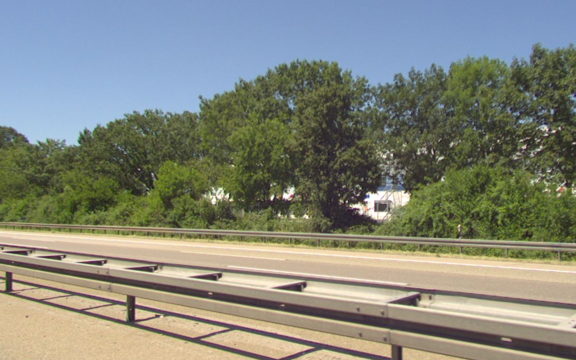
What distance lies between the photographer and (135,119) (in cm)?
6633

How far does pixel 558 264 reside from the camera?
63.6 ft

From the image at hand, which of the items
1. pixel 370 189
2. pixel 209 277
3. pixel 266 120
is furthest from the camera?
pixel 266 120

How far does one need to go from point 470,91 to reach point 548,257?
18.9 metres

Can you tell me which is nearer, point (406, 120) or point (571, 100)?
point (571, 100)

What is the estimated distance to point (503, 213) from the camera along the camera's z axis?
24.4 metres

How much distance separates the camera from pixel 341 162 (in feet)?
95.3

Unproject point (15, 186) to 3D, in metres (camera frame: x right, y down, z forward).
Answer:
(-37.66, 0.92, 75.18)

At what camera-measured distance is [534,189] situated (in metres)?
26.1

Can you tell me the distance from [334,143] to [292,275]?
18049 mm

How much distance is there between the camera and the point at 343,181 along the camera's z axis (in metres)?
29.9

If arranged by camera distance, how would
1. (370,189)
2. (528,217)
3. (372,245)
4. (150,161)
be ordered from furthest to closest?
(150,161) → (370,189) → (372,245) → (528,217)

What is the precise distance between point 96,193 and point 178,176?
14.4m

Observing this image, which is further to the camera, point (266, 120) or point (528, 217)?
point (266, 120)

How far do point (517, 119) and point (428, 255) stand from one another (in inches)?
688

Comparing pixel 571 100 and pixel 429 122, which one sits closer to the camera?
pixel 571 100

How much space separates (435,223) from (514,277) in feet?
39.6

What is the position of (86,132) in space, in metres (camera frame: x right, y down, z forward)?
(-24.92, -5.64, 67.28)

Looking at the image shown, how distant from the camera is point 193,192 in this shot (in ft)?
147

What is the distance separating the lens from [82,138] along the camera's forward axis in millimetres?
67336

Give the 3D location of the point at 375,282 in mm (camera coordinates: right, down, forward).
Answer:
(2010, 2285, 12163)

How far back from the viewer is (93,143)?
64860 millimetres

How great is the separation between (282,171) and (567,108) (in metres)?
19.6
